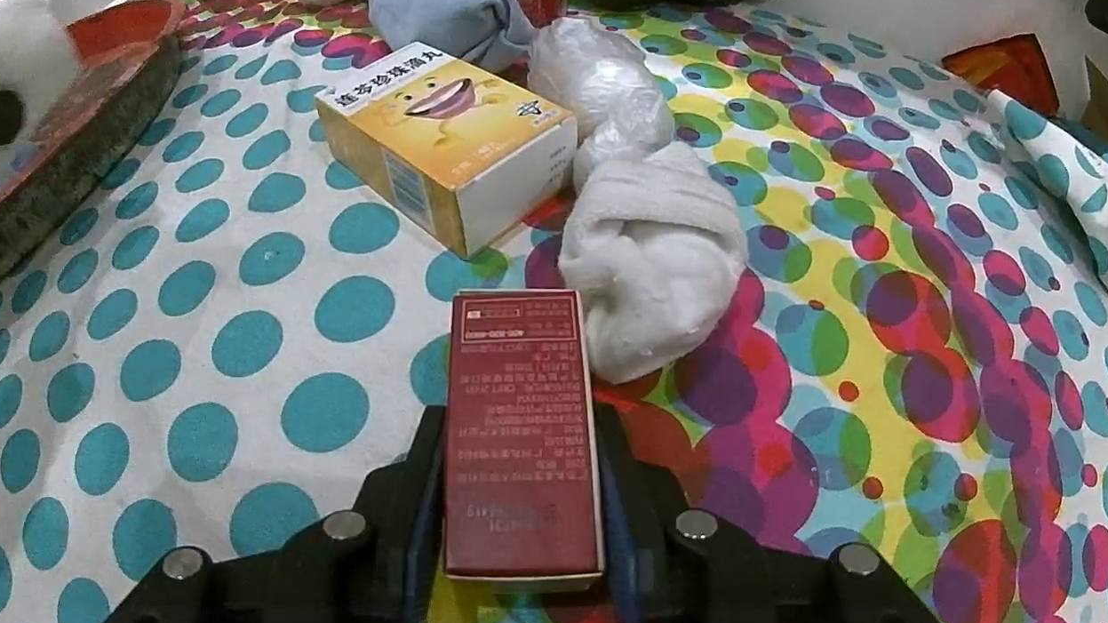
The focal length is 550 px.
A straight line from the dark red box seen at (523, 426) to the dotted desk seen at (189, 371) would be 11.1cm long.
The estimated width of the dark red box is 2.8cm.
